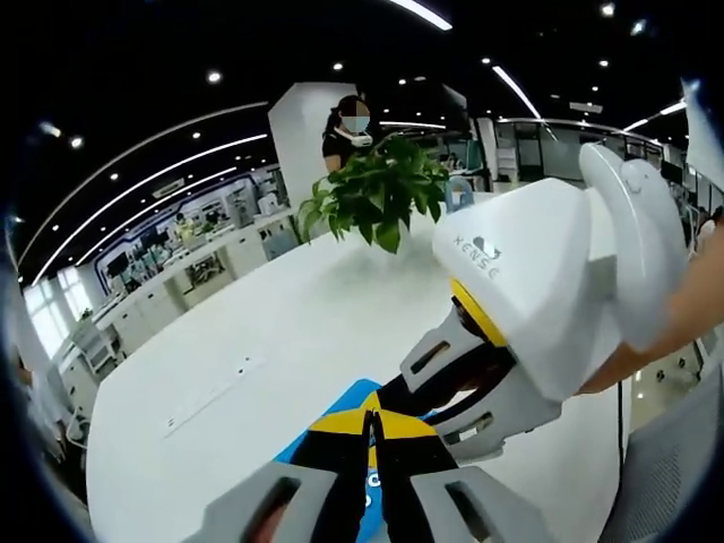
range to pixel <243, 263> = 2234 millimeters
pixel <528, 153> z-depth = 3863 millimeters
farther from viewpoint pixel <322, 293> vs pixel <376, 260> = pixel <376, 260>
pixel <232, 243> observed depth = 2116 millimeters
lens-to-pixel <430, 184> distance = 497 millimeters
spatial distance pixel <191, 350> to pixel <430, 184> = 737 millimeters
